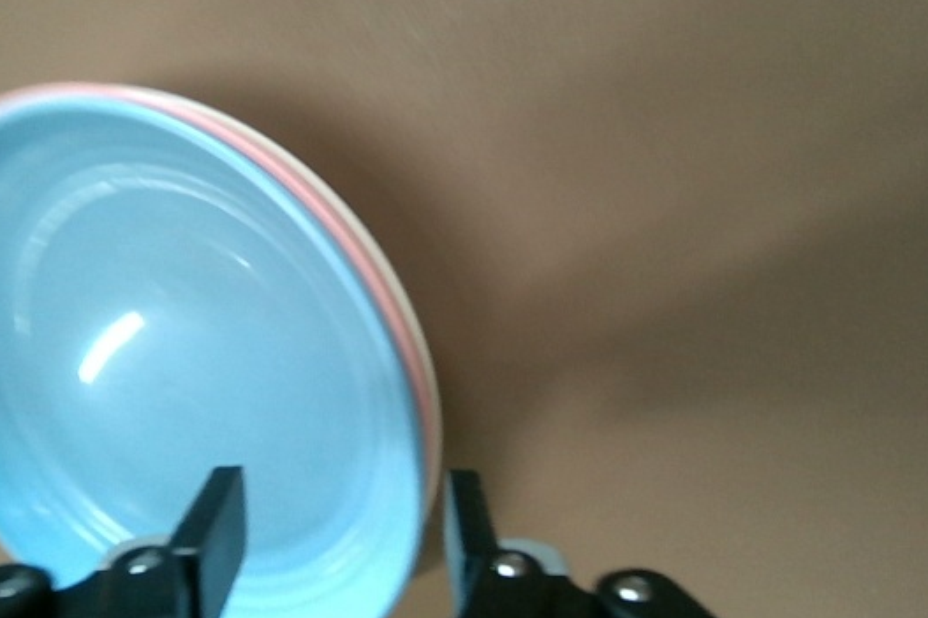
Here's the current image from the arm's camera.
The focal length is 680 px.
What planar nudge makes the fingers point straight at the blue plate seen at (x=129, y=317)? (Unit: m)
Needs 0.078 m left and 0.032 m up to point at the blue plate seen at (x=129, y=317).
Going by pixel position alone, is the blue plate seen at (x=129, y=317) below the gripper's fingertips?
No.
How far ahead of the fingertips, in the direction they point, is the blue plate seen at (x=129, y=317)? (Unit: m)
0.073 m ahead.
